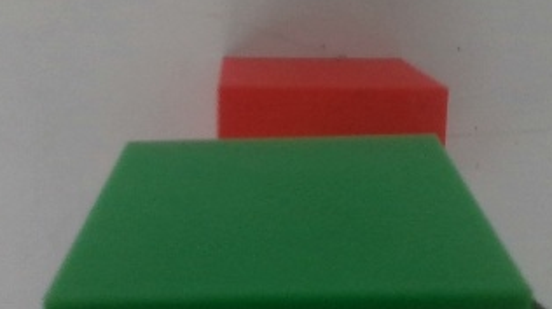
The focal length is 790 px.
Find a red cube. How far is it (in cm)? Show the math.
Pixel: (285, 95)
Opposite edges: (219, 96), (446, 100)
Span in the image = sqrt((446 - 219)**2 + (100 - 96)**2) = 227 px
Physical span ~ 5.0 cm
Distance = focal length * physical span / span in the image = 790 * 5.0 / 227 = 17.4 cm
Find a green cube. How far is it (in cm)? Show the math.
Pixel: (289, 297)
Opposite edges: (48, 294), (530, 294)
Span in the image = 530 - 48 = 482 px
Physical span ~ 5.6 cm
Distance = focal length * physical span / span in the image = 790 * 5.6 / 482 = 9.2 cm
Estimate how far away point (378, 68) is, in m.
0.191
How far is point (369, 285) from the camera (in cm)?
9.0
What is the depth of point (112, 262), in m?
0.096
